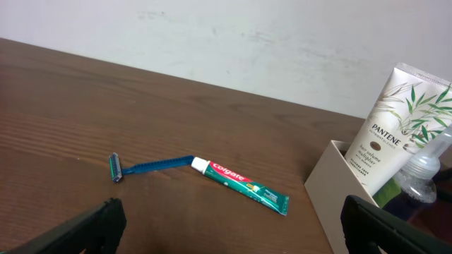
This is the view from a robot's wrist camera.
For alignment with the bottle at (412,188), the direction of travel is right.
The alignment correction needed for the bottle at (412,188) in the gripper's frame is 21cm to the right and 10cm down.
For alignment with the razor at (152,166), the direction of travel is left.
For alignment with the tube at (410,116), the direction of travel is right.
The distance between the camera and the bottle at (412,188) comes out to 26cm.
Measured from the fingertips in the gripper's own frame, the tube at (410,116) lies 19cm to the right, 2cm down and 15cm forward.
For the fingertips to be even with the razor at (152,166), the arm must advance 20cm.
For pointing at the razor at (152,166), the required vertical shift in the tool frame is down.
